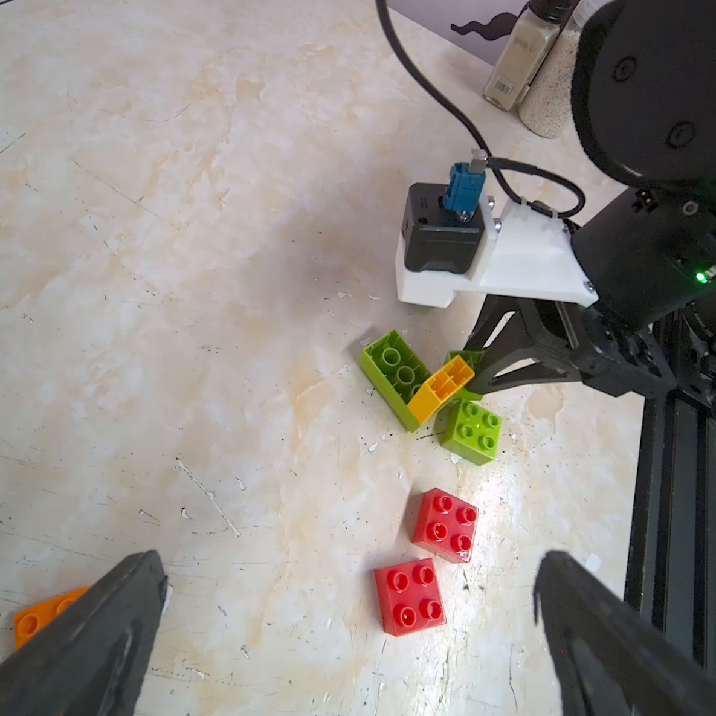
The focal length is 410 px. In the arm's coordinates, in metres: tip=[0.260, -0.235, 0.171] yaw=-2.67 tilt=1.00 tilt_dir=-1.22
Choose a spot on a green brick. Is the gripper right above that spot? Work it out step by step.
Green brick: pixel (472, 431)
Spot straight below the gripper: (290, 587)
Offset right in the picture ≈ 0.118 m
Offset up in the picture ≈ 0.088 m
Picture right, in the arm's axes = (cos(yaw), sin(yaw)) = (cos(-2.67), sin(-2.67)) = (-0.891, -0.454)
Picture up, in the arm's axes = (-sin(yaw), cos(yaw)) = (0.454, -0.891)
Move = offset right × picture right + offset up × picture up = 0.118 × (-0.891, -0.454) + 0.088 × (0.454, -0.891) = (-0.065, -0.132) m
Target = tip + move = (0.260, -0.235) + (-0.065, -0.132) = (0.195, -0.367) m
Distance to move = √((-0.065)² + (-0.132)²) = 0.147 m
Lined up (within 0.02 m)? 0.147 ≥ 0.02, so no
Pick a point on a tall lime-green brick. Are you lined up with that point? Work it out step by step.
Tall lime-green brick: pixel (472, 356)
Spot straight below the gripper: (290, 587)
Offset right in the picture ≈ 0.110 m
Offset up in the picture ≈ 0.127 m
Picture right, in the arm's axes = (cos(yaw), sin(yaw)) = (cos(-2.67), sin(-2.67)) = (-0.891, -0.454)
Picture up, in the arm's axes = (-sin(yaw), cos(yaw)) = (0.454, -0.891)
Move = offset right × picture right + offset up × picture up = 0.110 × (-0.891, -0.454) + 0.127 × (0.454, -0.891) = (-0.040, -0.163) m
Target = tip + move = (0.260, -0.235) + (-0.040, -0.163) = (0.220, -0.398) m
Distance to move = √((-0.040)² + (-0.163)²) = 0.168 m
Lined up (within 0.02 m)? 0.168 ≥ 0.02, so no
